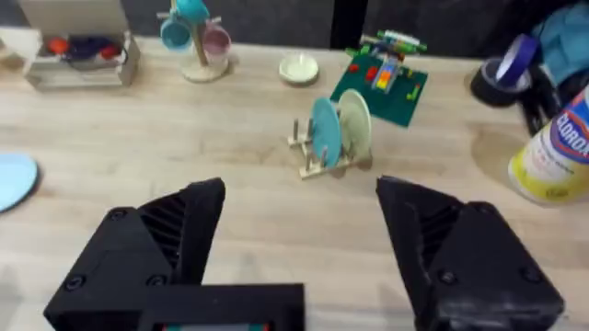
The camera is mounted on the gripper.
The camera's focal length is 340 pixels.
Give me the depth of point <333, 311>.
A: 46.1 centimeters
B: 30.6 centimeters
A: 46.1 centimeters
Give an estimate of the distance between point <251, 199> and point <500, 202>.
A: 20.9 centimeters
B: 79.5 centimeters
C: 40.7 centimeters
C: 40.7 centimeters
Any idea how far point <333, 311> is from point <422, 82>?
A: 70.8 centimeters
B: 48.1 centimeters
B: 48.1 centimeters
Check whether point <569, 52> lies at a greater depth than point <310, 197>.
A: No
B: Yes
B: Yes
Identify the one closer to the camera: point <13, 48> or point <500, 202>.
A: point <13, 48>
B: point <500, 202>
B: point <500, 202>
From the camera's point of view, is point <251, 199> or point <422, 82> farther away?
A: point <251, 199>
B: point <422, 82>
B: point <422, 82>
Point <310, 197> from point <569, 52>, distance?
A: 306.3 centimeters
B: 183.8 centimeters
B: 183.8 centimeters
